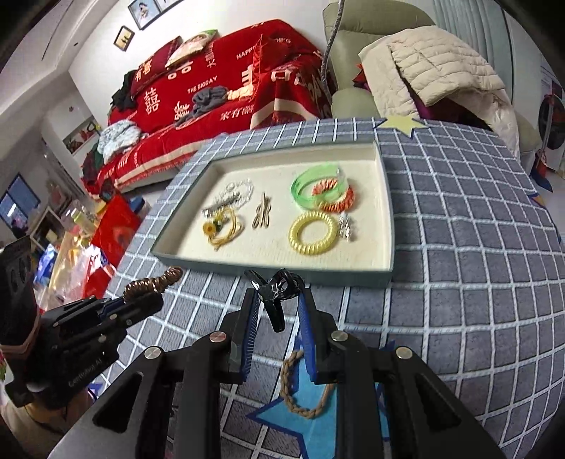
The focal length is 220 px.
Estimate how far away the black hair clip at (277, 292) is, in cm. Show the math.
Real size ≈ 2.5 cm
Opposite edges: (262, 301), (302, 280)
Apparent size = √((302 - 262)² + (301 - 280)²) = 45 px
Depth = focal length · real size / apparent size = 220 · 2.5 / 45 = 12.2 cm
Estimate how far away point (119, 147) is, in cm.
159.6
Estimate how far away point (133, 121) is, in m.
1.683
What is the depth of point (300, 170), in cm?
32.2
